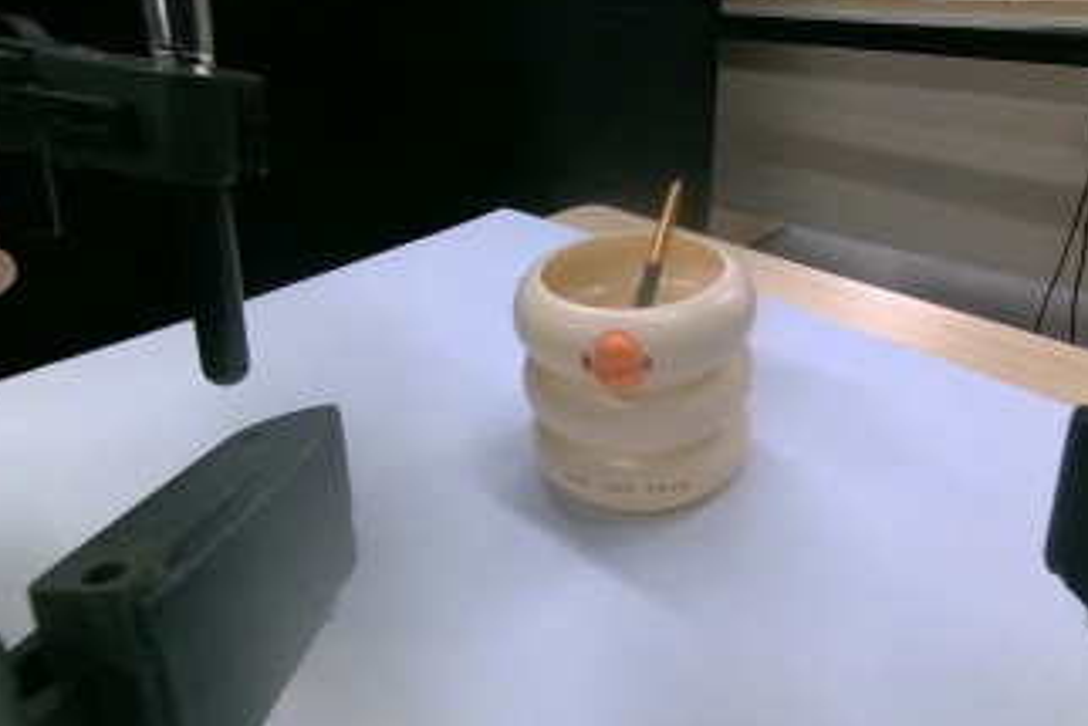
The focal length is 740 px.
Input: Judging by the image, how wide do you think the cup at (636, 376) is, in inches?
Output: The breadth of the cup at (636, 376) is about 3.7 inches.
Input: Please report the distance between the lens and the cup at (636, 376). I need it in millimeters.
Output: The cup at (636, 376) lies at roughly 272 millimeters from the camera.
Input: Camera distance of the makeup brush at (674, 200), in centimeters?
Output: Measured from the camera, the makeup brush at (674, 200) is 33.1 centimeters away.
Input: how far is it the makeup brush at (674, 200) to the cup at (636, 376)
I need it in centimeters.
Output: The estimated distance from the cup at (636, 376) to the makeup brush at (674, 200) is 10.1 centimeters.
